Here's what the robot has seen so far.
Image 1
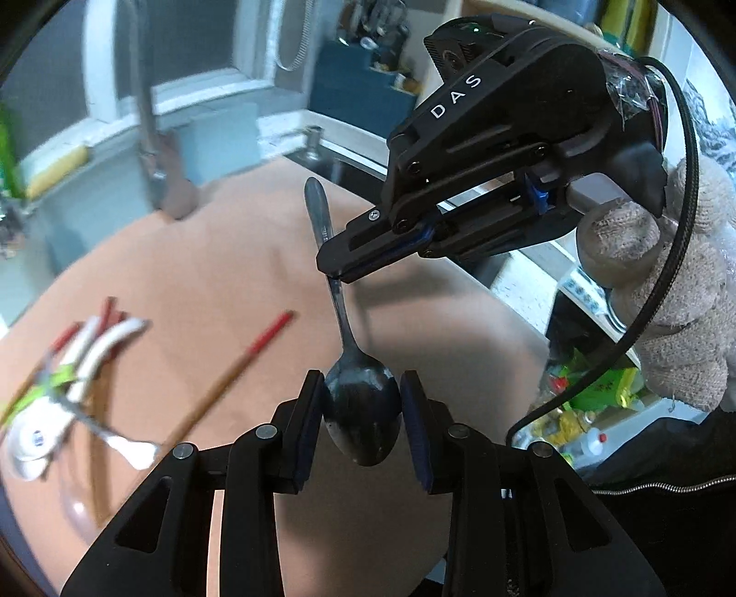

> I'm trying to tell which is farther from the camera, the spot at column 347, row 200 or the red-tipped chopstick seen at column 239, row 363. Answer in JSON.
{"value": "spot at column 347, row 200"}
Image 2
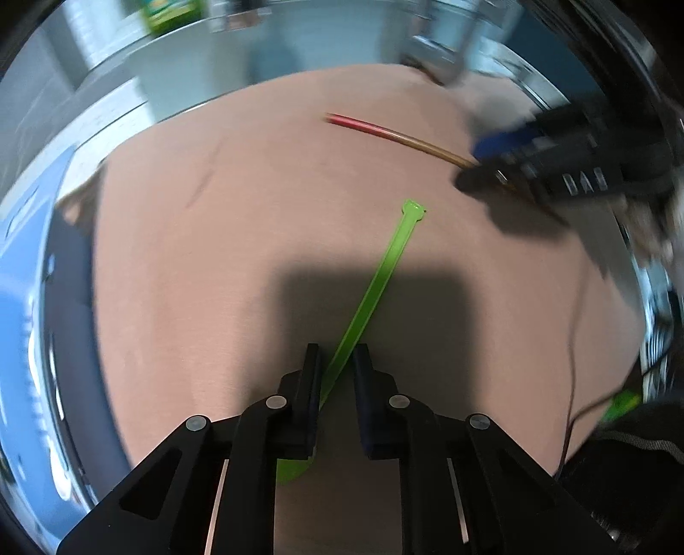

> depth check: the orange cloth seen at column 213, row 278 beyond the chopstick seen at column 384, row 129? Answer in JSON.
{"value": false}
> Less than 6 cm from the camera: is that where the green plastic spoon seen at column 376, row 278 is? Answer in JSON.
{"value": false}
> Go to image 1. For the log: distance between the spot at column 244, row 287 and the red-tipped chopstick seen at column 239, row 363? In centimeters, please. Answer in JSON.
{"value_cm": 6.7}
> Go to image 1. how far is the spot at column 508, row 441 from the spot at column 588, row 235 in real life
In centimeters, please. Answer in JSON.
{"value_cm": 17.0}
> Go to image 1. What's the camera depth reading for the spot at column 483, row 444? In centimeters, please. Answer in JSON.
{"value_cm": 6.7}
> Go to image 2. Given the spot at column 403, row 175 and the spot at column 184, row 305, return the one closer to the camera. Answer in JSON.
{"value": "spot at column 184, row 305"}
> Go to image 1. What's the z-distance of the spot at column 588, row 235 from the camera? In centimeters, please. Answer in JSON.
{"value_cm": 7.5}
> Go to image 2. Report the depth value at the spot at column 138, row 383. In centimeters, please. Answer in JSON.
{"value_cm": 11.5}
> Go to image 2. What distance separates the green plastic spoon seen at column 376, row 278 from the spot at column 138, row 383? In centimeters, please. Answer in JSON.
{"value_cm": 15.4}
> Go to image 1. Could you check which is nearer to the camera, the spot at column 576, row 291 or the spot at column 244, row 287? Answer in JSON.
{"value": "spot at column 244, row 287"}
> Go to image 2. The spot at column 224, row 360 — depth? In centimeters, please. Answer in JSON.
{"value_cm": 12.2}
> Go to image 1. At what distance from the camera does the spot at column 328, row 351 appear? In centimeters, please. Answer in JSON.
{"value_cm": 19.6}
